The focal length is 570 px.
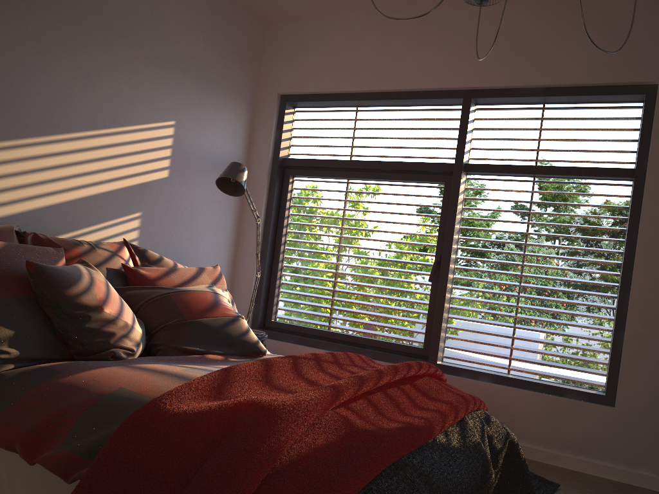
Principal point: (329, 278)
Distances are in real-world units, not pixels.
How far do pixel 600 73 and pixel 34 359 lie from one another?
11.3 ft

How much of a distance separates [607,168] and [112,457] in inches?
129

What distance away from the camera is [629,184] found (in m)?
3.53

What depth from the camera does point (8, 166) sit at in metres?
2.82

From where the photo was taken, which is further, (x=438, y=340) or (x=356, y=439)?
(x=438, y=340)

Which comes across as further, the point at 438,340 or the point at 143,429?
the point at 438,340

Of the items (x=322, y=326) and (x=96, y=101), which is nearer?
(x=96, y=101)

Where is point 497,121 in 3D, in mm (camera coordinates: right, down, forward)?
(1154, -1074, 3909)

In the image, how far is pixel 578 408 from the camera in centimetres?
344

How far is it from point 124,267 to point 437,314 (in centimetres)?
205

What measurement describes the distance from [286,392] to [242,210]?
9.50 ft

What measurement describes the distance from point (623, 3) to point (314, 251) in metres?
2.60

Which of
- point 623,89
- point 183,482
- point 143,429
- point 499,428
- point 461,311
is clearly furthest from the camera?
point 461,311

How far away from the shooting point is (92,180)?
3282mm

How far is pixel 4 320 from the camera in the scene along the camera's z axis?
2114mm

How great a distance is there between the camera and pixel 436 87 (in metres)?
3.93

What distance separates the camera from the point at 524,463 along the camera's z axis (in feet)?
9.01

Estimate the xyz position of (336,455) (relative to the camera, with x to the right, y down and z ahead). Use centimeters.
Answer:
(2, 48, 155)

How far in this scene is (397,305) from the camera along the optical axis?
13.7 feet

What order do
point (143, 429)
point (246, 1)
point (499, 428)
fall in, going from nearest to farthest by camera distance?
point (143, 429) < point (499, 428) < point (246, 1)

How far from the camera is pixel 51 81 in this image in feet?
9.76

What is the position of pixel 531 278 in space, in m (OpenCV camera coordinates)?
(1.34, 0.00, 3.76)

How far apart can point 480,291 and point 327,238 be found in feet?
4.11
